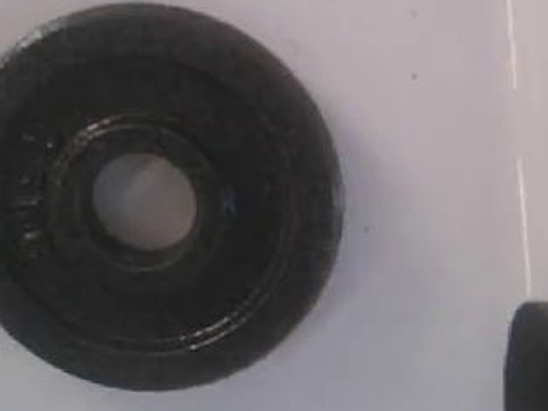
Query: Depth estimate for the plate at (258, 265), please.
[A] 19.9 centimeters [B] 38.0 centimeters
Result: [A] 19.9 centimeters
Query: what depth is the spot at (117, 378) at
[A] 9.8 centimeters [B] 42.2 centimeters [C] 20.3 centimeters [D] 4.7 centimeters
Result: [C] 20.3 centimeters
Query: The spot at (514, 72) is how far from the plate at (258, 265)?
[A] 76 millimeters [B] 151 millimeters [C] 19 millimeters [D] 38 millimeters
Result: [A] 76 millimeters
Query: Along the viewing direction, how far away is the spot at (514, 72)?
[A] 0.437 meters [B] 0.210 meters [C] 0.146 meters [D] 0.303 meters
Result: [B] 0.210 meters
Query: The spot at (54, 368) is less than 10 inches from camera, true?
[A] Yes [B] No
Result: [A] Yes
